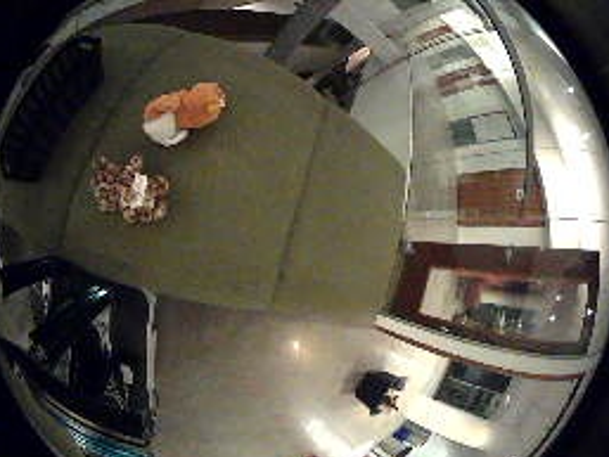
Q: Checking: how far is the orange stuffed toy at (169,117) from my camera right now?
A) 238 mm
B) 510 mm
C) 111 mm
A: A) 238 mm
